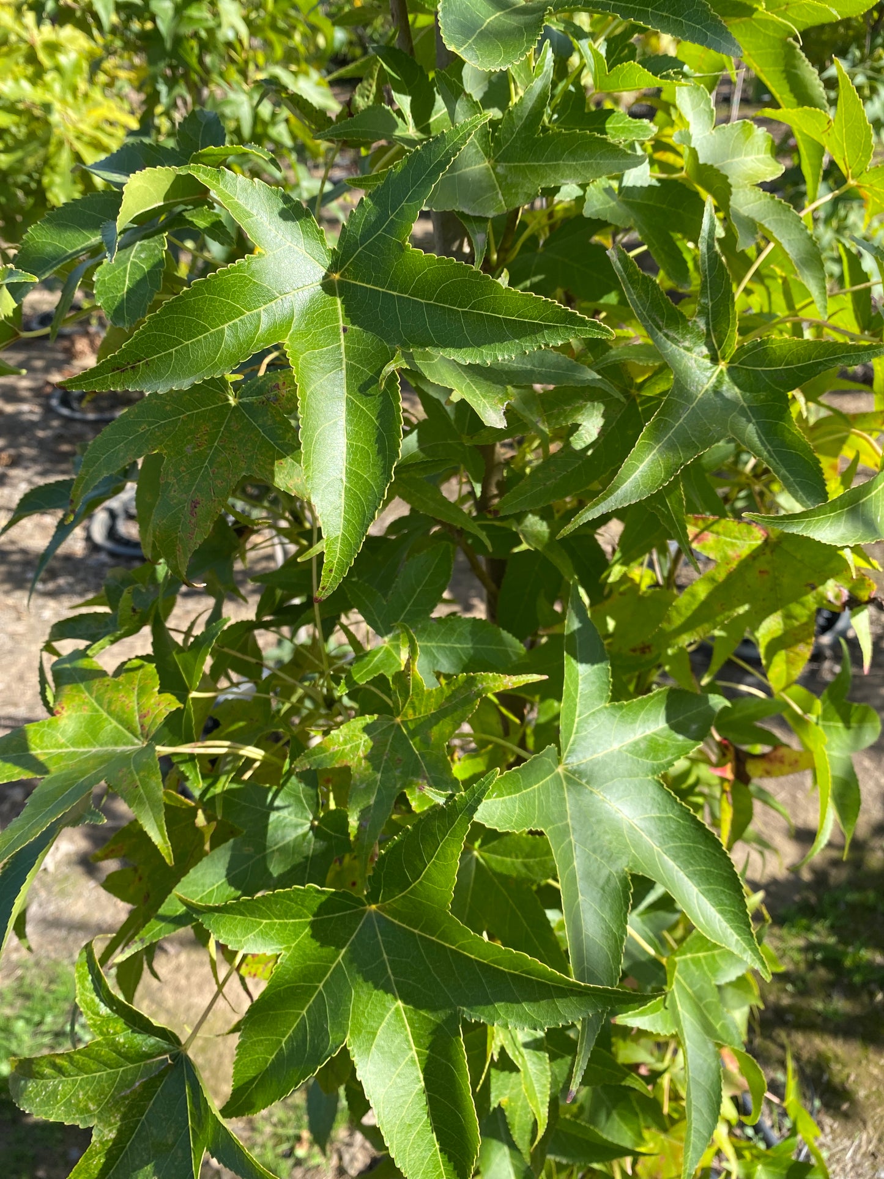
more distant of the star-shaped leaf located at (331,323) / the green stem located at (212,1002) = The green stem.
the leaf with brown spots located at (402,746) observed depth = 34 centimeters.
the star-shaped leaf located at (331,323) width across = 14 centimeters.
